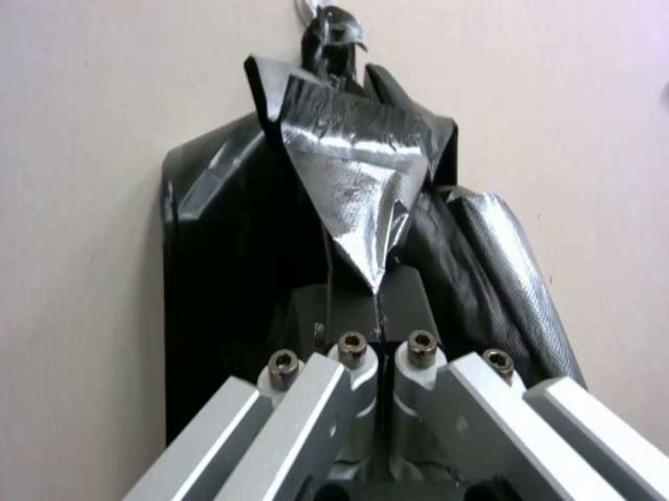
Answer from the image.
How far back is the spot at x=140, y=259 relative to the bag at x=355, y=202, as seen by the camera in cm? around 12.1 cm
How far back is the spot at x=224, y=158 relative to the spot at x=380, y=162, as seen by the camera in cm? around 9.7 cm
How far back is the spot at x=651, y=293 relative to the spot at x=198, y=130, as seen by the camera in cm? around 46.0 cm
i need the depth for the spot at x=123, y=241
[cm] around 25.3 cm
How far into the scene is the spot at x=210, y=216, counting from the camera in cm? around 22.6 cm
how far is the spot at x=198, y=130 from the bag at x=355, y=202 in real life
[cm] around 19.4 cm
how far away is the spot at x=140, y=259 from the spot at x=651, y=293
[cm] around 96.9 cm
